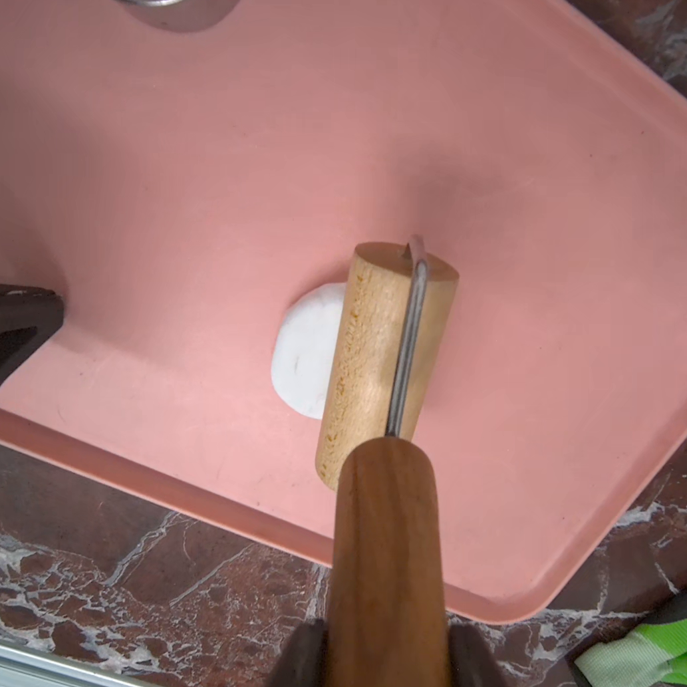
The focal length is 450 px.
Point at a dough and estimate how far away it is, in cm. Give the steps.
Pixel: (311, 323)
Endpoints: (293, 409), (316, 288)
Apparent size = √((316 - 293)² + (409 - 288)²) = 123 px
Actual size ≈ 5.7 cm
Distance = focal length · actual size / apparent size = 450 · 5.7 / 123 = 20.9 cm
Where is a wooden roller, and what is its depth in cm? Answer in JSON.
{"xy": [378, 287], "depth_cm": 14.7}
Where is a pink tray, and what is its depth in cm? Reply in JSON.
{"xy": [160, 173], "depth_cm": 19.1}
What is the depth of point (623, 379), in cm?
24.2
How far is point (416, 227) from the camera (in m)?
0.206
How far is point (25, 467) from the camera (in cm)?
24.5
